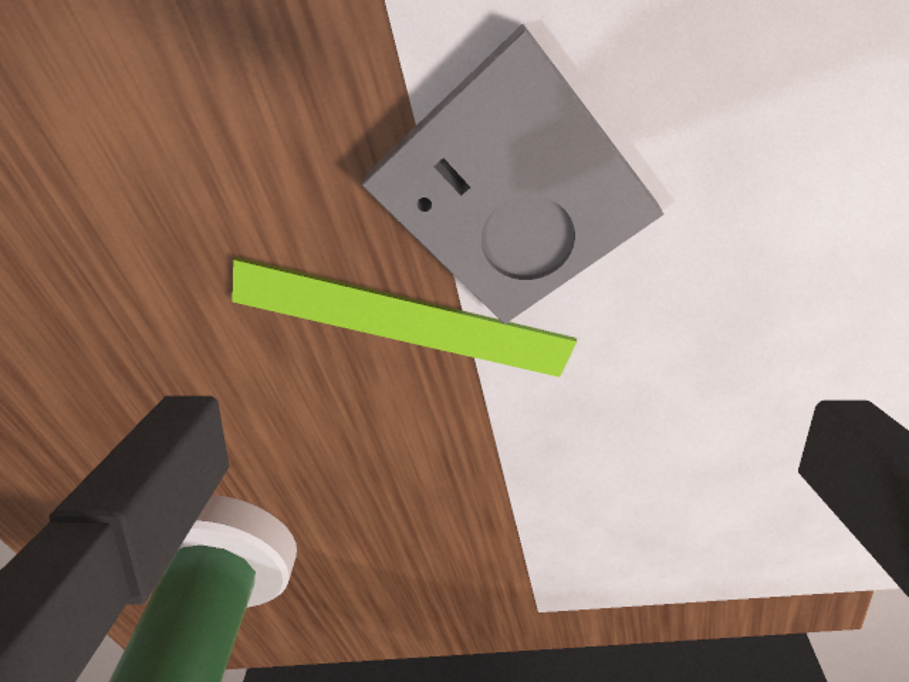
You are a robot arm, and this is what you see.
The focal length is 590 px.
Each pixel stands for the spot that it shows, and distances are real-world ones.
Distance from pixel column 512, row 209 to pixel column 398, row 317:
71 millimetres
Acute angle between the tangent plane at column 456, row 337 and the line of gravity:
90°
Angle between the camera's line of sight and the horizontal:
53°
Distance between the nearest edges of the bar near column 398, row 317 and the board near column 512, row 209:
6 millimetres
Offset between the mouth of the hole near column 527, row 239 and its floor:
4 millimetres
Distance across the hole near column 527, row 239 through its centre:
35 millimetres
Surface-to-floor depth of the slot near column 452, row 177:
9 millimetres
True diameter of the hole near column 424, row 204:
6 millimetres
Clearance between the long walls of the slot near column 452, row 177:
5 millimetres
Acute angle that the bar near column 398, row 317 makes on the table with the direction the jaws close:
14°
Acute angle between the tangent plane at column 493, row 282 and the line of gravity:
90°
